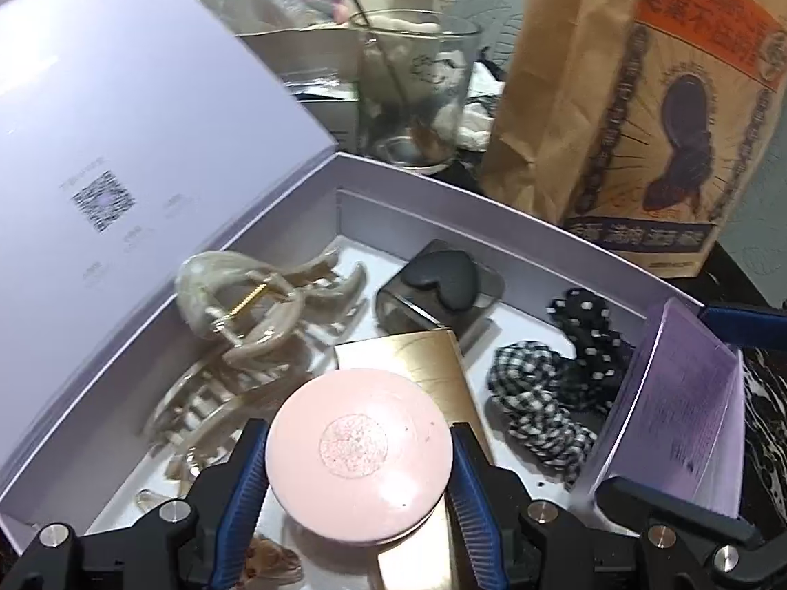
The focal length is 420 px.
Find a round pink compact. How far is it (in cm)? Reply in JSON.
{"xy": [357, 452], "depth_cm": 10.3}
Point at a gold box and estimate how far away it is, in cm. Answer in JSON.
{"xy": [423, 580], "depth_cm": 10.2}
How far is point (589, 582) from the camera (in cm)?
5.4
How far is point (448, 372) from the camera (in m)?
0.145
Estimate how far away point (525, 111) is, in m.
0.194
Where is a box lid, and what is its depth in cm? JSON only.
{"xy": [17, 170], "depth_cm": 11.2}
